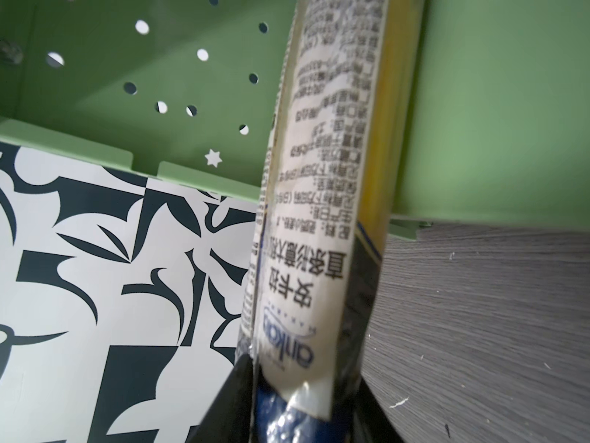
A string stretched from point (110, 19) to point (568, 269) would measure 266 millimeters.
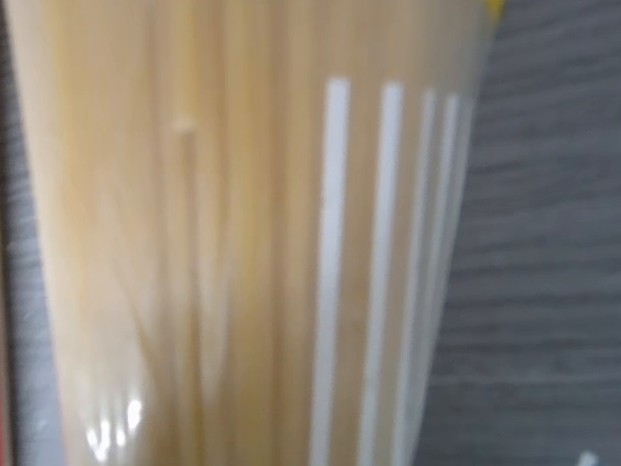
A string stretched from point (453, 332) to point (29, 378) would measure 102 millimeters.
